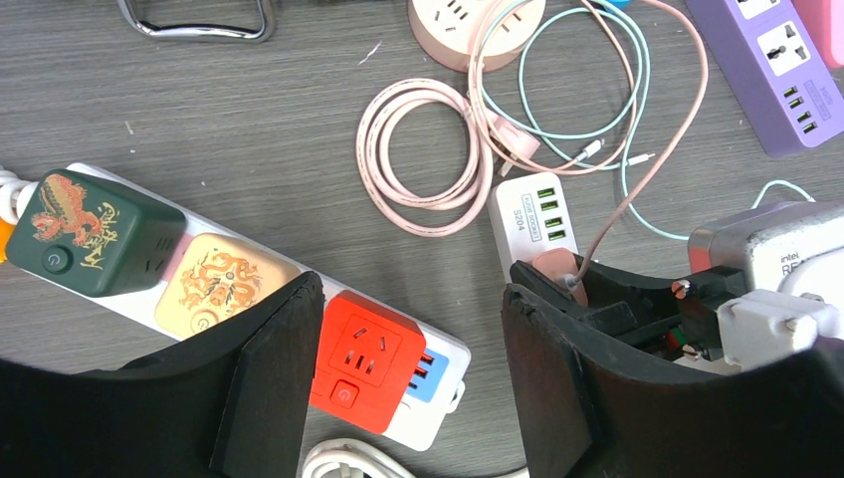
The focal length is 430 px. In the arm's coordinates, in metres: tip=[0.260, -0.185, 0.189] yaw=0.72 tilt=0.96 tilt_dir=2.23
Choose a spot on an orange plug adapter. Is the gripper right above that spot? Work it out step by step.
Orange plug adapter: pixel (370, 353)
Where the gripper would land: (394, 284)
Offset right in the picture ≈ -0.016 m
Offset up in the picture ≈ -0.035 m
Picture right, in the arm's axes = (cos(yaw), sin(yaw)) = (cos(0.72), sin(0.72)) = (0.752, 0.659)
Picture up, in the arm's axes = (-sin(yaw), cos(yaw)) = (-0.659, 0.752)
Move = offset right × picture right + offset up × picture up = -0.016 × (0.752, 0.659) + (-0.035) × (-0.659, 0.752) = (0.011, -0.037) m
New position = tip + move = (0.260, -0.185) + (0.011, -0.037) = (0.271, -0.222) m
Distance to move = √(0.011² + (-0.037)²) = 0.039 m
Lined up (within 0.02 m)? 0.039 ≥ 0.02, so no
